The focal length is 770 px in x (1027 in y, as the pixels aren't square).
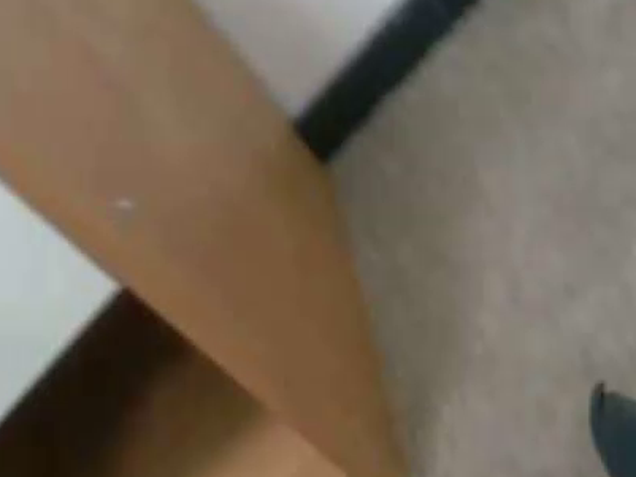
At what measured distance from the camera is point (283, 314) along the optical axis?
1.724ft

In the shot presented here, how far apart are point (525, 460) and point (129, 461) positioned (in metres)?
0.348

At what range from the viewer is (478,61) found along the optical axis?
712 mm

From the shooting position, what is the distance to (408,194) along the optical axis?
70.0 cm

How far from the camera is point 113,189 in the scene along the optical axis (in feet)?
1.353

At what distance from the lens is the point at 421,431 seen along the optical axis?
0.588m

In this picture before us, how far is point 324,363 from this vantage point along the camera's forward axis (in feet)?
1.794

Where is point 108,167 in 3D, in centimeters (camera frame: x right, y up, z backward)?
(-11.5, 2.9, -41.9)

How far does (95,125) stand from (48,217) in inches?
2.87

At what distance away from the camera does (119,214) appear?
15.91 inches

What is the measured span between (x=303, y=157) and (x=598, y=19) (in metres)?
0.259

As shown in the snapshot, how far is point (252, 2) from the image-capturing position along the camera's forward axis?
2.286ft

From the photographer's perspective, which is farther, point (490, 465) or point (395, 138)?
point (395, 138)

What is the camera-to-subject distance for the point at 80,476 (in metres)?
0.716

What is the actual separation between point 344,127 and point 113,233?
1.345ft

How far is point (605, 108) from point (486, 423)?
0.653ft

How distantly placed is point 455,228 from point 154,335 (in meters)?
0.290

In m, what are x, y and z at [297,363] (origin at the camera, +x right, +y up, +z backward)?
(-0.015, -0.062, -0.507)

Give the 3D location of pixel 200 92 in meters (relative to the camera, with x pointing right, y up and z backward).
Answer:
(-0.090, 0.082, -0.592)
